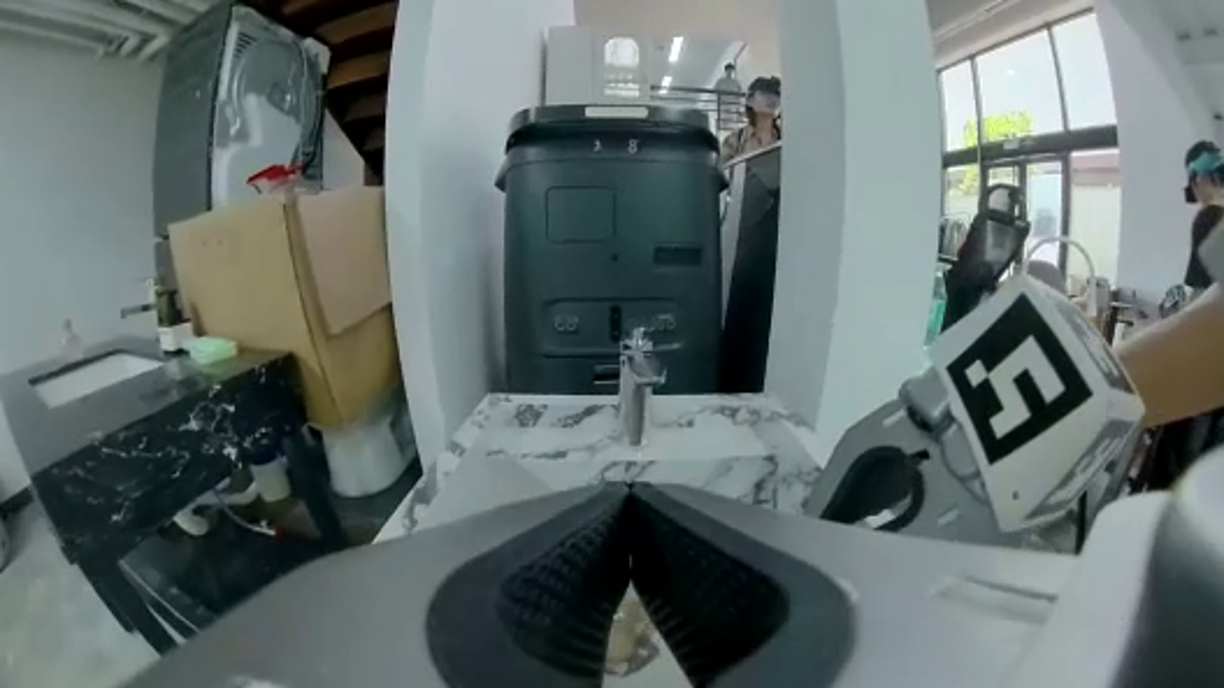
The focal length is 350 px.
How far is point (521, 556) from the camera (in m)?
0.06
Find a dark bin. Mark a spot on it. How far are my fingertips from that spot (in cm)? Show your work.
Where the fingertips would meet: pixel (657, 478), depth ≈ 11.0 cm
Dark bin: pixel (609, 252), depth ≈ 79.1 cm
Forward = object depth - fingertip depth = 79.1 - 11.0 = 68.1 cm
Right of the fingertips ≈ -6.3 cm
Down from the fingertips ≈ -20.2 cm
Straight-line distance = √(forward² + right² + down²) = √(68.1² + (-6.3)² + (-20.2)²) = 71.3 cm
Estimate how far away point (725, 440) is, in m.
0.47
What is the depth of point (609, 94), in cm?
170.8
